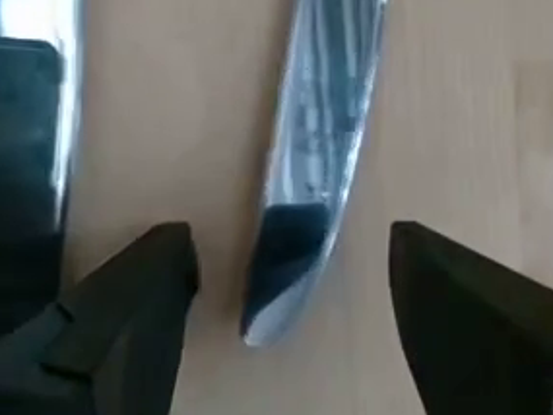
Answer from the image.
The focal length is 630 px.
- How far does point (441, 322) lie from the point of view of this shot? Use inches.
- 3.5 in.
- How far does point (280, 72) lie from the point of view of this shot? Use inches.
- 4.5 in.
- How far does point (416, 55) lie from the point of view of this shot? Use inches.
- 5.1 in.
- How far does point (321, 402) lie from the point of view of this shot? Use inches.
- 5.0 in.
